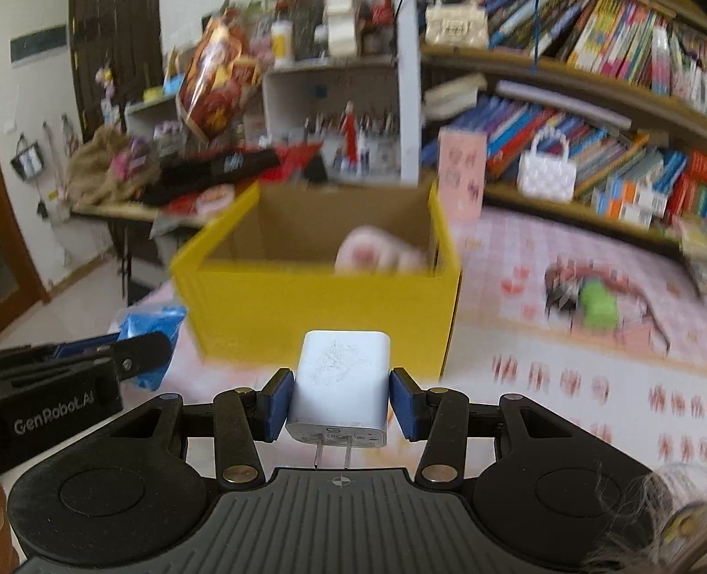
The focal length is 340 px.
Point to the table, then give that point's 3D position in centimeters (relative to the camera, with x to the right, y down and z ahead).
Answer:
(578, 392), at (22.5, 10.3, 27.2)

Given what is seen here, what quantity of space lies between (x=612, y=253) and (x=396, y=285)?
53.5 centimetres

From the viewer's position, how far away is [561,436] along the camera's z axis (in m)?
0.067

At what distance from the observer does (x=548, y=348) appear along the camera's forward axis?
32.5 centimetres

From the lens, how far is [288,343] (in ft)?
0.962

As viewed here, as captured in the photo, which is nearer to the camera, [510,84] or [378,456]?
[378,456]

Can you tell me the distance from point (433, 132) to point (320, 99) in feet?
1.537

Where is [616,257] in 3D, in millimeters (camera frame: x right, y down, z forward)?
(494, -59, 495)

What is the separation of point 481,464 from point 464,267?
0.968 feet

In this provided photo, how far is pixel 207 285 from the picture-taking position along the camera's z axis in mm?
266

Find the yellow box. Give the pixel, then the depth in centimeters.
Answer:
[323, 306], 26.3 centimeters

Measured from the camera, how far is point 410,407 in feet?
0.323

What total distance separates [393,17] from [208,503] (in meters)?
0.873

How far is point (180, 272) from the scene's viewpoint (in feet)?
0.864

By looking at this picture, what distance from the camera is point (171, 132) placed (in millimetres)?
1036

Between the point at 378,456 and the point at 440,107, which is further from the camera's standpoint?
the point at 440,107

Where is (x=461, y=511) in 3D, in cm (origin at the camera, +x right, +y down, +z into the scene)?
(1.9, 3.7, 4.6)

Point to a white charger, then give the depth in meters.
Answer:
(339, 385), 0.128 meters

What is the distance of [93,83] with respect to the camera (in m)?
1.371
